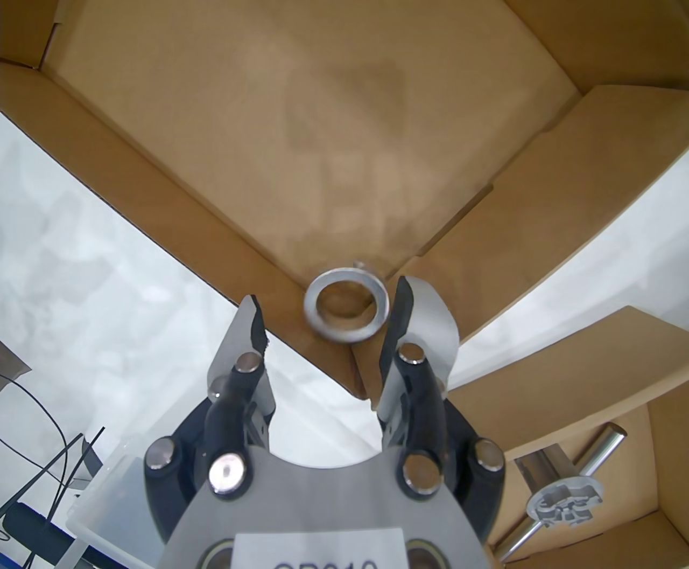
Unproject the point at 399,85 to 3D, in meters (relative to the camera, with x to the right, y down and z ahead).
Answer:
(0.039, -0.122, 0.152)

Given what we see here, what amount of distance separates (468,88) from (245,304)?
0.182 metres

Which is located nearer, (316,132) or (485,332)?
(316,132)

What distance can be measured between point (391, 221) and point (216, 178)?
0.128 meters

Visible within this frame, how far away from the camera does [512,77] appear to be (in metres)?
0.144

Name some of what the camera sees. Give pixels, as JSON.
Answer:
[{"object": "metal ring", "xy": [345, 304]}]

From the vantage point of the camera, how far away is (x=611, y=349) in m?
0.162

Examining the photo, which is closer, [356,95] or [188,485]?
[188,485]

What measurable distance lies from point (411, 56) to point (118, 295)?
29.1 centimetres

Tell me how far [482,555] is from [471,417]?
0.546 ft

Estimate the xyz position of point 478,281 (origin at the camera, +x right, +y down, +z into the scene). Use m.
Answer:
(0.078, 0.000, 0.140)

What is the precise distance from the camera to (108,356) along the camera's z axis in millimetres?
243

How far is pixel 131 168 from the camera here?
0.161m

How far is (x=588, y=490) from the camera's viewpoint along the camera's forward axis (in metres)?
0.177

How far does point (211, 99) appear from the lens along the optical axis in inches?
6.44

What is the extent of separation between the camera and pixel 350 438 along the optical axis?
24.9cm

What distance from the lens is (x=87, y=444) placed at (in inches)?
11.50

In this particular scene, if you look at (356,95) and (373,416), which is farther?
(373,416)
